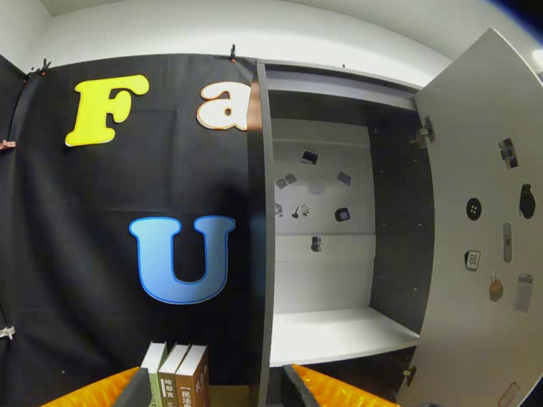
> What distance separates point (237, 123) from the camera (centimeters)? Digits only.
88.6
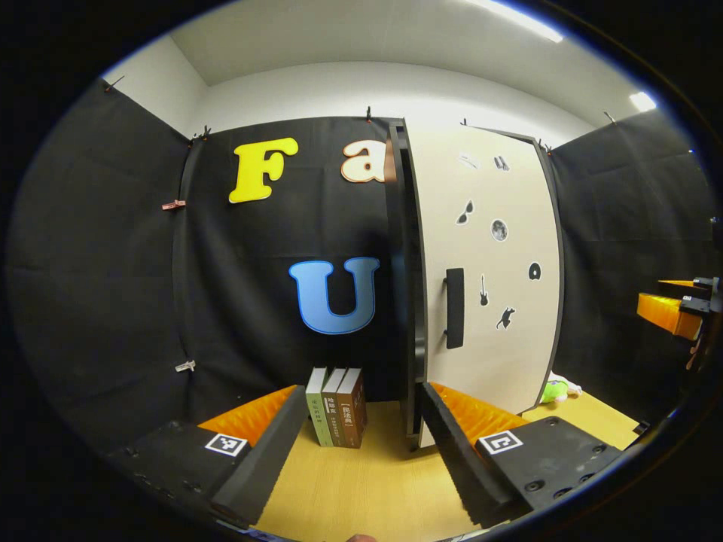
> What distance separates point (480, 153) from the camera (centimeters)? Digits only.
38.7
